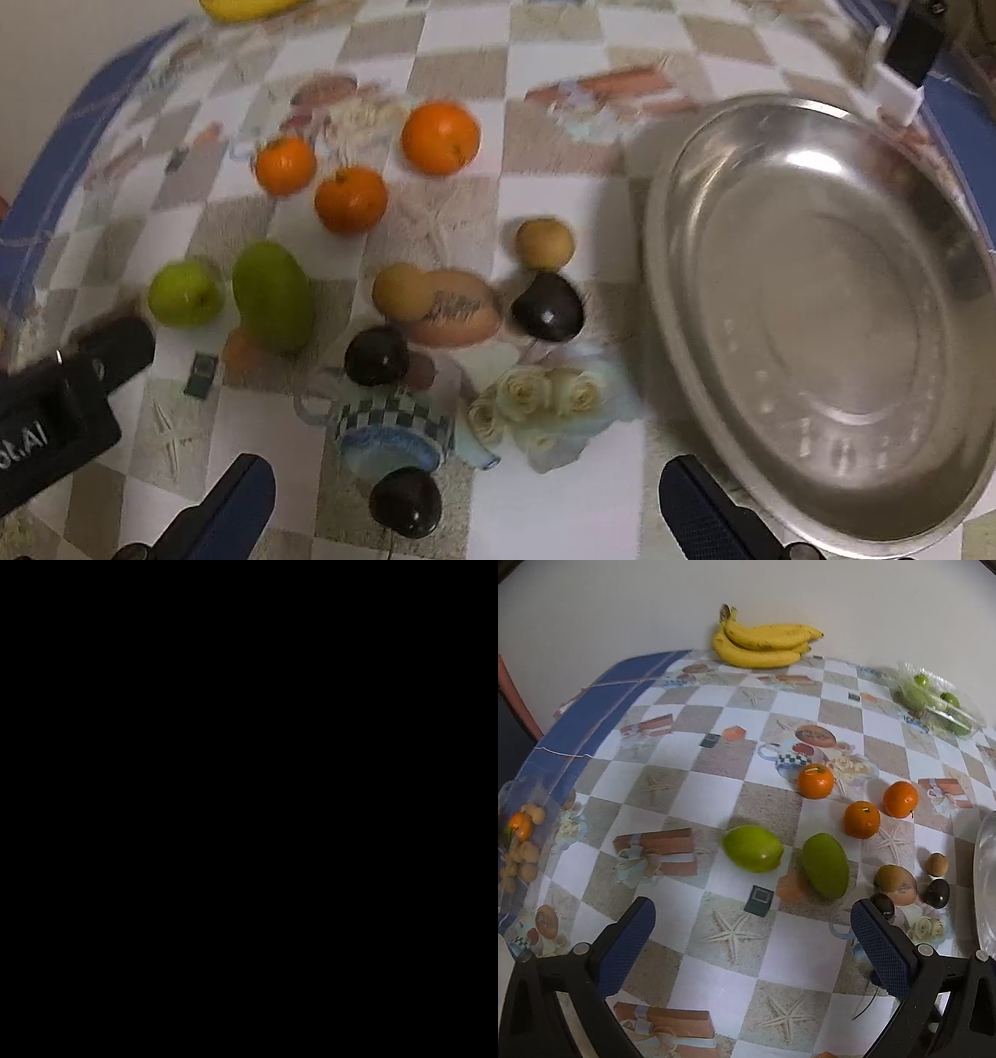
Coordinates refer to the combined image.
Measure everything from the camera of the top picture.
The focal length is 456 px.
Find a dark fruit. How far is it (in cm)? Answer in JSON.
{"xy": [405, 502], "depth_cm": 15.4}
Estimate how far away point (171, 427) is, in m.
0.20
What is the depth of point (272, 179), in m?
0.23
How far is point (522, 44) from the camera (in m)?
0.27
